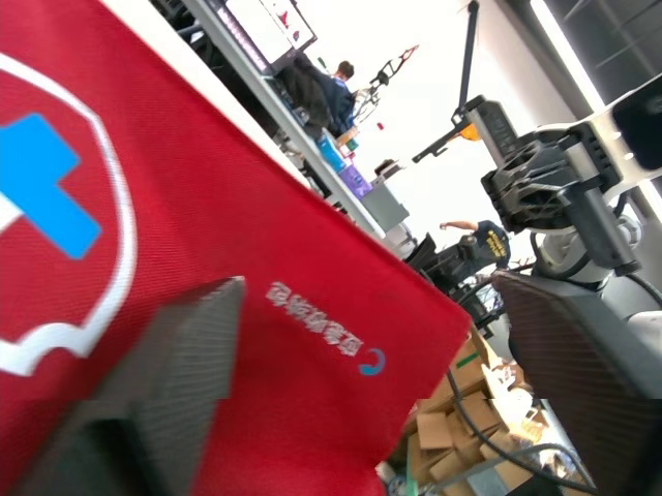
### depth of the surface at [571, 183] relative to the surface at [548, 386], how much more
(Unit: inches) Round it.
5 inches.

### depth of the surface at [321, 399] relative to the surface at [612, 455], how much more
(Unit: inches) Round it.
2 inches.

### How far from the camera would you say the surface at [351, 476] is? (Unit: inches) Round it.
5 inches.

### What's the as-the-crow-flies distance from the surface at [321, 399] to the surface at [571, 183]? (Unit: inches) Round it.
7 inches.

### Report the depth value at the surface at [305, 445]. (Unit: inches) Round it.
4 inches.

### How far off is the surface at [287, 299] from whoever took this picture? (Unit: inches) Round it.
5 inches.

